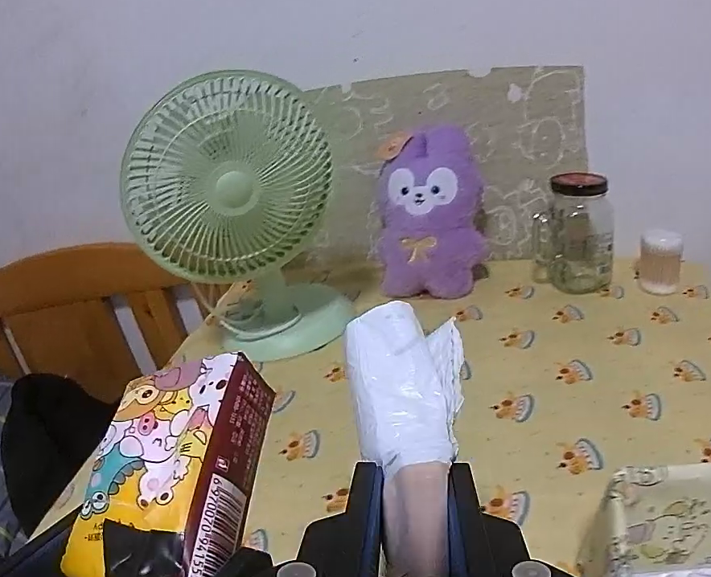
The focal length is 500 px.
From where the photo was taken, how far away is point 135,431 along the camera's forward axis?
0.428ft

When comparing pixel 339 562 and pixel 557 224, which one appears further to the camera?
pixel 557 224

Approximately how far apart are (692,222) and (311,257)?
23.39 inches

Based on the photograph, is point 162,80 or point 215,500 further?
point 162,80

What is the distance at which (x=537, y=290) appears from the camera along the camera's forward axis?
608 millimetres

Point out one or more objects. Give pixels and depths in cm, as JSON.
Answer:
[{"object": "white plastic-wrapped roll", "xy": [402, 389], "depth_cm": 13.0}]

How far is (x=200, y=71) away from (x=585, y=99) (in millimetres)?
560

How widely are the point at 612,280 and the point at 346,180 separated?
15.79 inches

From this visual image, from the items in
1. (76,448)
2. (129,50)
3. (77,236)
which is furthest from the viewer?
(77,236)

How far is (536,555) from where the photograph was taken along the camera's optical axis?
0.893 ft

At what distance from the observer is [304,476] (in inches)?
15.29

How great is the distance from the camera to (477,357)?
19.65 inches

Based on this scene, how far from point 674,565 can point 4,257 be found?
1.280 m

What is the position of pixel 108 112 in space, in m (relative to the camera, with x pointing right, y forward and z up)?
(-0.433, 0.751, 0.317)

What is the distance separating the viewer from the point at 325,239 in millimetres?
771

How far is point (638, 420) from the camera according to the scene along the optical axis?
0.360 metres

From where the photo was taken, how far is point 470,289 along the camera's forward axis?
25.06 inches

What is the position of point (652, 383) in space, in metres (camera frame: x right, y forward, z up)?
(0.276, 0.397, -0.083)
